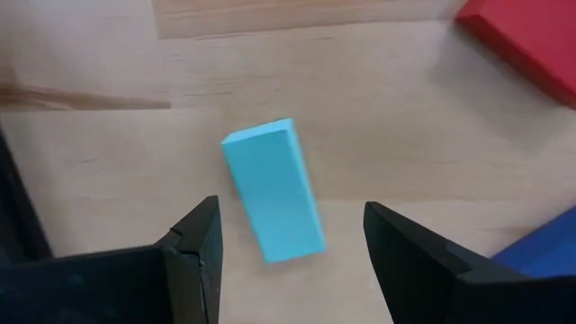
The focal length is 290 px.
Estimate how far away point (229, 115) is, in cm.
13.0
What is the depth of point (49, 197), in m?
0.15
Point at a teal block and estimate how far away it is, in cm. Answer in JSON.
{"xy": [263, 151], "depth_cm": 11.8}
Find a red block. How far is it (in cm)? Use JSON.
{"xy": [525, 28], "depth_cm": 9.6}
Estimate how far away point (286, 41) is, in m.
0.12
